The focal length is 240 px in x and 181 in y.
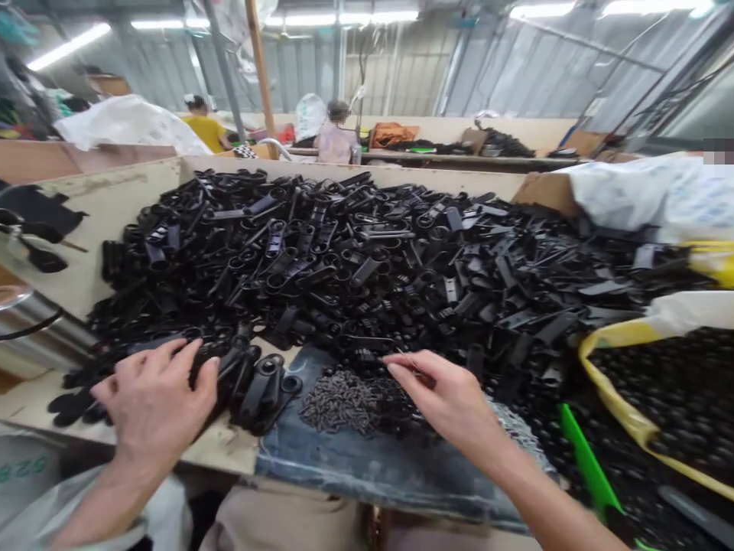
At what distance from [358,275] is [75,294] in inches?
18.94

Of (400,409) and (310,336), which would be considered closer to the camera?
(400,409)

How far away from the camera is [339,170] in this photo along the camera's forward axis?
1.679 ft

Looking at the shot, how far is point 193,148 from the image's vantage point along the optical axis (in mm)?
607

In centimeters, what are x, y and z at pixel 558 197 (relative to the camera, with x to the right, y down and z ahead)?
(38.5, -21.2, 55.5)

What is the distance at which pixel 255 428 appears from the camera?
28.2 centimetres

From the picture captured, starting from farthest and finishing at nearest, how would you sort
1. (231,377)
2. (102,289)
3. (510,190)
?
(510,190)
(102,289)
(231,377)

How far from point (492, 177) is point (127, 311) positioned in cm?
77.9

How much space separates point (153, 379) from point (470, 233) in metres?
0.538

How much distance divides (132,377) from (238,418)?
135mm

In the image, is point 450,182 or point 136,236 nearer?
point 136,236

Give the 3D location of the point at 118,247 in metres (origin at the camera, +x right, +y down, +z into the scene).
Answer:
(-0.453, -0.066, 0.377)

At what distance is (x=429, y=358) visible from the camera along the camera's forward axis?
0.297 metres

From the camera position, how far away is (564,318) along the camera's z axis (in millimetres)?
383

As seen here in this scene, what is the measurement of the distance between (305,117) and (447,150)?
1.420m

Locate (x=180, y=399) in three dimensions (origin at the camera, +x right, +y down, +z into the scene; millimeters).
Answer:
(-188, 165, 219)

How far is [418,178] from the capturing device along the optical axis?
20.64 inches

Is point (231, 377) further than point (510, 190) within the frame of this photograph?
No

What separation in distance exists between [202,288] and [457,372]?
18.35 inches

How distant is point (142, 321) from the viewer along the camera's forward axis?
1.267 feet

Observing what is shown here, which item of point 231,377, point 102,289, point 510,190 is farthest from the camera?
point 510,190

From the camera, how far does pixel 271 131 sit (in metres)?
0.866

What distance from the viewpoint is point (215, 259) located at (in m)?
0.419
